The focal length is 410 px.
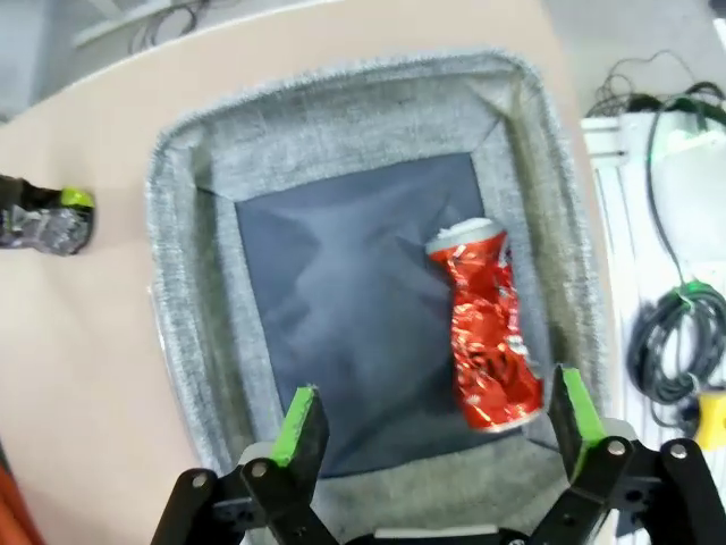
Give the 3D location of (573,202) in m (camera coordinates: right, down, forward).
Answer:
(0.106, -0.038, 0.187)

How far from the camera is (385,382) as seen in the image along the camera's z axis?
0.871 feet

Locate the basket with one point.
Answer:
(340, 102)

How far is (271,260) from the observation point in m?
0.263

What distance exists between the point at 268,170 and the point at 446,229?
12.1 cm

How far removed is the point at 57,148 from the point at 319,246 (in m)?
0.256

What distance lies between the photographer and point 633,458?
3.29 inches

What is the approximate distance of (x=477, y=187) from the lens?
0.851 ft

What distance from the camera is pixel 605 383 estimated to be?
0.189 m

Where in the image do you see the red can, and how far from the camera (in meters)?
(484, 329), 0.231 meters

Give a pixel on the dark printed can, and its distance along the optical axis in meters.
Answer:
(45, 221), 0.223 meters

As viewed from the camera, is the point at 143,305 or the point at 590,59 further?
the point at 590,59

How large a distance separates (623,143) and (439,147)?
11.37 inches

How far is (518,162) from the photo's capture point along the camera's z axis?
0.789 feet

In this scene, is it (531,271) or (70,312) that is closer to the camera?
(531,271)

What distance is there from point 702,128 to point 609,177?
14.9 centimetres

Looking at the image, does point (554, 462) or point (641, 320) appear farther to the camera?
point (641, 320)

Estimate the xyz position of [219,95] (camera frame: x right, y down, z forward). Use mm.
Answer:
(-106, -135, 271)

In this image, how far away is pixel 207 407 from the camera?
0.204m

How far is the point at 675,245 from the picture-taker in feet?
1.197
